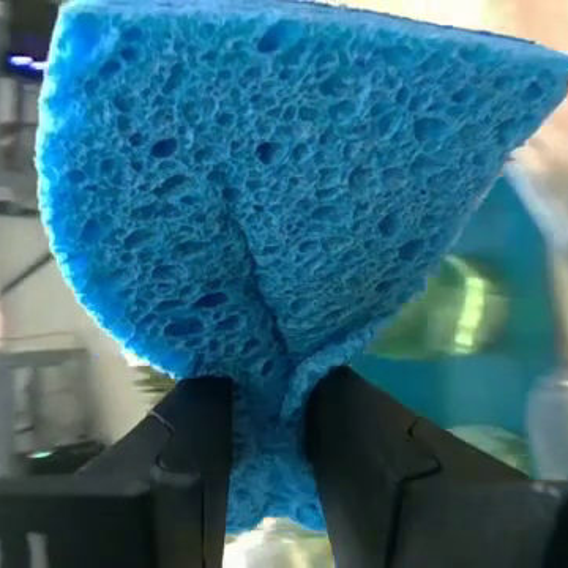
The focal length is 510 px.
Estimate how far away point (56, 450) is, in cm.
279.8
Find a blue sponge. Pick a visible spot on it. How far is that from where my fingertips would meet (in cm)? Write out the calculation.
Where the fingertips would meet: at (276, 378), depth ≈ 11.0 cm
Blue sponge: at (276, 139), depth ≈ 6.6 cm
Forward = object depth − fingertip depth = 6.6 − 11.0 = -4.4 cm
Right of the fingertips ≈ -0.4 cm
Down from the fingertips ≈ -3.8 cm
Straight-line distance = √(forward² + right² + down²) = √((-4.4)² + (-0.4)² + (-3.8)²) = 5.8 cm
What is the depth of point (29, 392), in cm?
321.3
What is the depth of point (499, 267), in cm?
34.8
